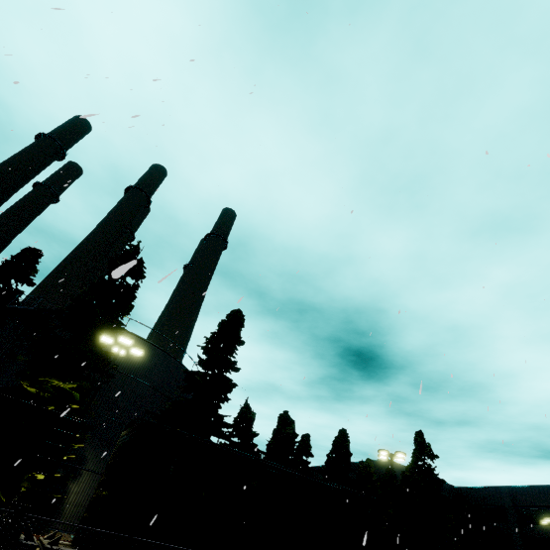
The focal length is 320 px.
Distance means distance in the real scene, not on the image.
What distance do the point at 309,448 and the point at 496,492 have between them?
27990 millimetres

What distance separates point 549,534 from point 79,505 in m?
54.5

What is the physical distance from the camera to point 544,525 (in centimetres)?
4161

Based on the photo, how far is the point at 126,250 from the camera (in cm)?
2519

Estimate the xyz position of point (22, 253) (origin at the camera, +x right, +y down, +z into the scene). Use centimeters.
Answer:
(-2216, -193, 2840)

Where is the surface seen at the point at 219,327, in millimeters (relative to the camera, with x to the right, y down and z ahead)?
(-4622, 4354, 26731)

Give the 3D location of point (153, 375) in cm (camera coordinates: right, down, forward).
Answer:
(-1006, 824, 2688)

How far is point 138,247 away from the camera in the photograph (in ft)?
86.6

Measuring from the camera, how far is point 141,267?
25.4 metres

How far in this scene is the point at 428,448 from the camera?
108ft

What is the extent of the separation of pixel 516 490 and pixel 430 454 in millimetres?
25619

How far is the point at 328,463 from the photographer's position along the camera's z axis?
3889 centimetres

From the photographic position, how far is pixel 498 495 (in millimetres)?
47172

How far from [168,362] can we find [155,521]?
62.8 feet

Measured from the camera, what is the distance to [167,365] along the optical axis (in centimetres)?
2833

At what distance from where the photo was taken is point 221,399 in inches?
968

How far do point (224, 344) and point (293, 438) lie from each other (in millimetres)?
23834
